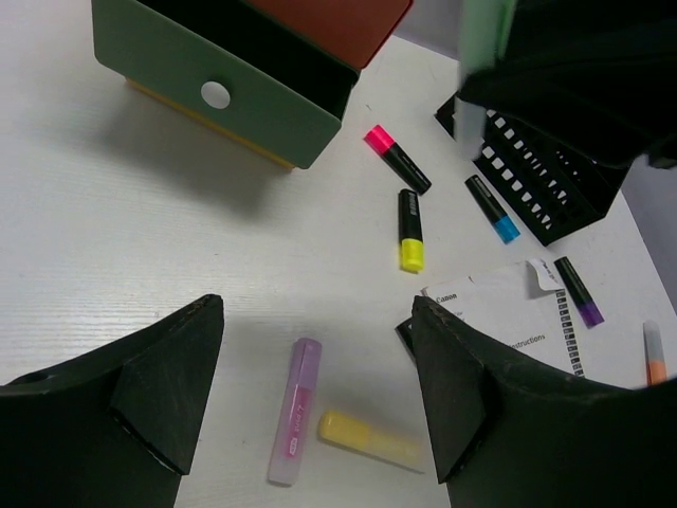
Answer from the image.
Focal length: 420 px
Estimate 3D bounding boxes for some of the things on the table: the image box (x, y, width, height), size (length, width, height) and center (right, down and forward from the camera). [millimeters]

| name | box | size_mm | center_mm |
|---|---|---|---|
| black yellow highlighter | [399, 189, 25, 84] | [102, 24, 16] | [83, -28, 492] |

